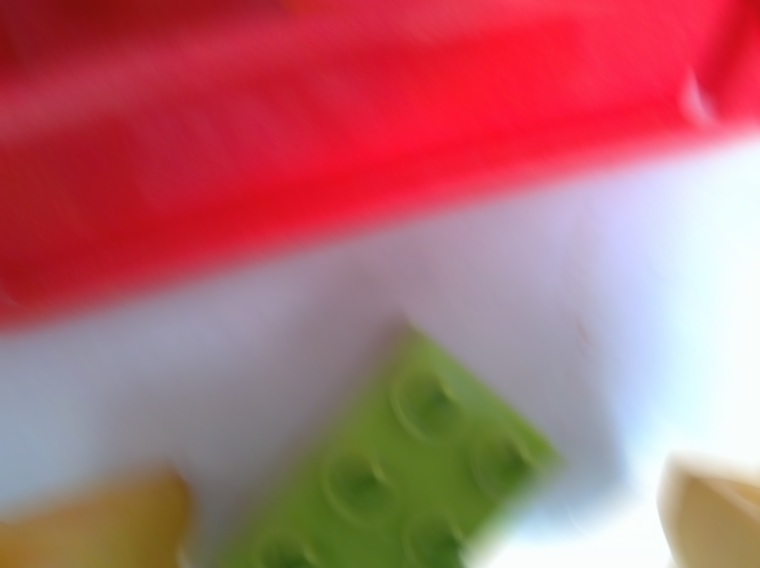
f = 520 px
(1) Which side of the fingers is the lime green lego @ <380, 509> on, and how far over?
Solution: Something like 0.3 inches left.
